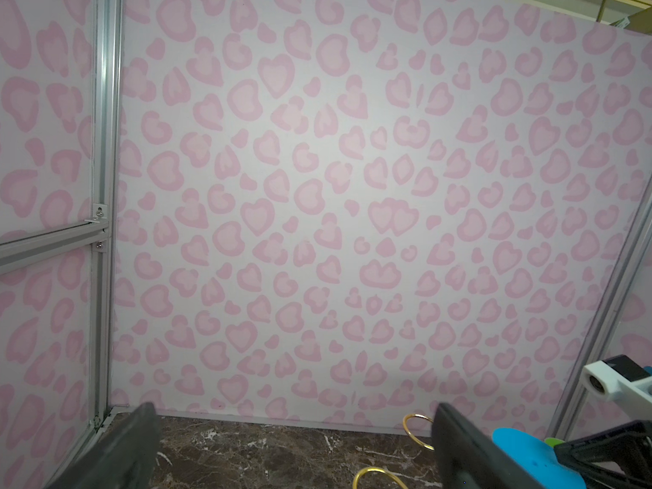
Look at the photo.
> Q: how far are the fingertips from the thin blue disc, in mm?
366mm
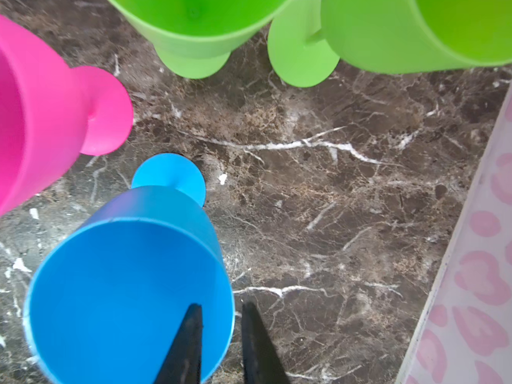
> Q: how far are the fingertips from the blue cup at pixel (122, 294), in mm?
88mm
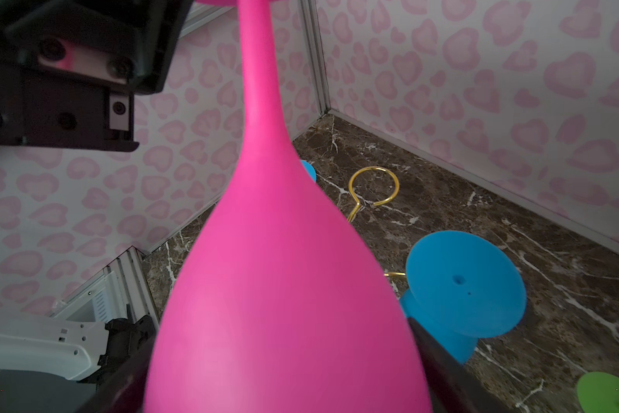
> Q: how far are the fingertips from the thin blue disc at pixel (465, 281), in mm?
169mm
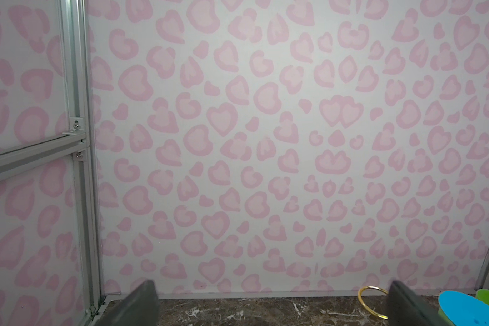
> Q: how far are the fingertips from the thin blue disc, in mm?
340mm
